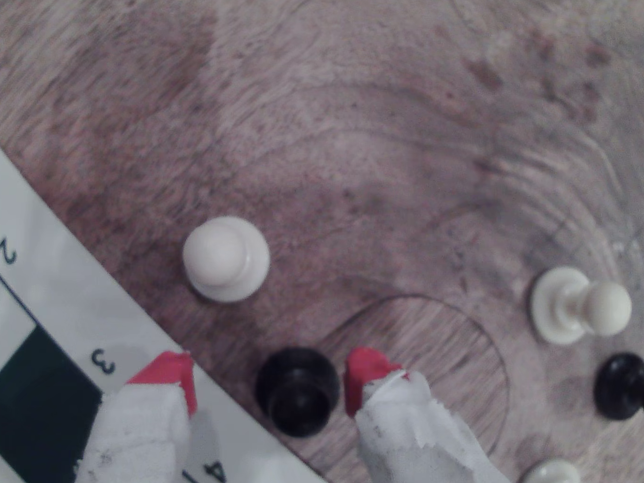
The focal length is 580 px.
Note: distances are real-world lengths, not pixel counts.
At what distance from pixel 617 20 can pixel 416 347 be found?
0.121 metres

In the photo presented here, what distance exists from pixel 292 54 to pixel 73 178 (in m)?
0.062

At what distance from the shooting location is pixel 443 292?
0.134 metres

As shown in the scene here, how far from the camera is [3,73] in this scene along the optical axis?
0.133 metres

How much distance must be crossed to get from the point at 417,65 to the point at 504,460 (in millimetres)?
103

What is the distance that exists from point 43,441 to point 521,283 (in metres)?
0.127

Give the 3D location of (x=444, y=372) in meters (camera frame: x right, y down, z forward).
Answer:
(0.029, 0.031, 0.132)

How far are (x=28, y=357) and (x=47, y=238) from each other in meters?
0.031

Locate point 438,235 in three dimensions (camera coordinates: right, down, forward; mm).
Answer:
(28, -1, 135)

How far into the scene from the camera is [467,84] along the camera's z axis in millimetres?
140

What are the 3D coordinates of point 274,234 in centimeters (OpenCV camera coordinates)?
(-1.1, -0.2, 13.3)

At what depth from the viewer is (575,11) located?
0.476ft

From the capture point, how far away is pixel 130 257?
13.0cm

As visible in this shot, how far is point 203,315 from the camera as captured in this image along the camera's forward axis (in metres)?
0.130

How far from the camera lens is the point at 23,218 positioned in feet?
0.423

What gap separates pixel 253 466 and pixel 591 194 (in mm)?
111

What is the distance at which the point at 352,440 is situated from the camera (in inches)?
5.09

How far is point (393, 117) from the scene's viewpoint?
0.451 ft
